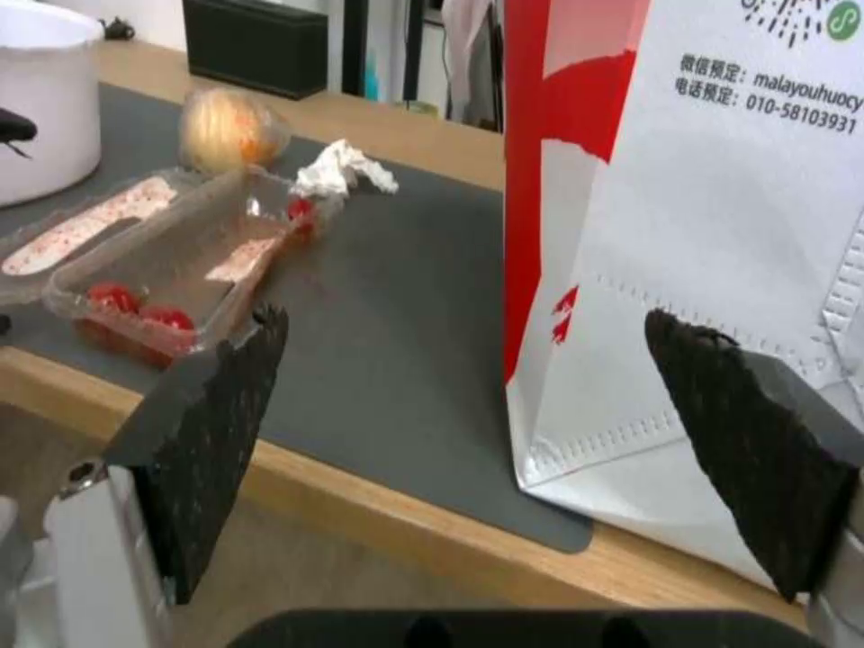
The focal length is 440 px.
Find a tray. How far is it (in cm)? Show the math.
Position in the image: (196, 262)
Edge pixels: (86, 336), (317, 201)
Apparent span = √((317 − 86)² + (336 − 201)²) = 268 px
Actual span ≈ 18.7 cm
Depth = focal length × actual span / apparent span = 440 × 18.7 / 268 = 30.7 cm
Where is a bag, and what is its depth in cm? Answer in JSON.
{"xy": [685, 133], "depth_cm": 16.6}
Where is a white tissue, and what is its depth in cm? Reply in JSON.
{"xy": [337, 169], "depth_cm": 46.7}
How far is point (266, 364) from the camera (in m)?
0.113
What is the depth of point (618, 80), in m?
0.172
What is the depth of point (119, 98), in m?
0.582
